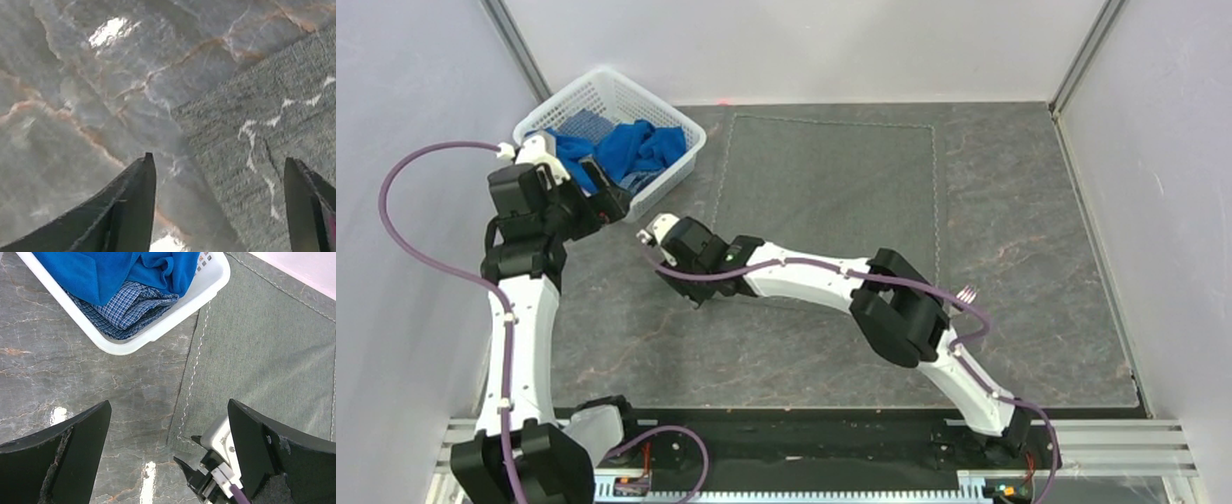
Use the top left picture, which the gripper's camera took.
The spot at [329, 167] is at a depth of 17.4 centimetres.
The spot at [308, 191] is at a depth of 10.9 centimetres.
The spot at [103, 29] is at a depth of 17.2 centimetres.
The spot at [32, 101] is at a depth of 18.0 centimetres.
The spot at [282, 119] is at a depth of 17.2 centimetres.
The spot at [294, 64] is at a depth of 16.7 centimetres.
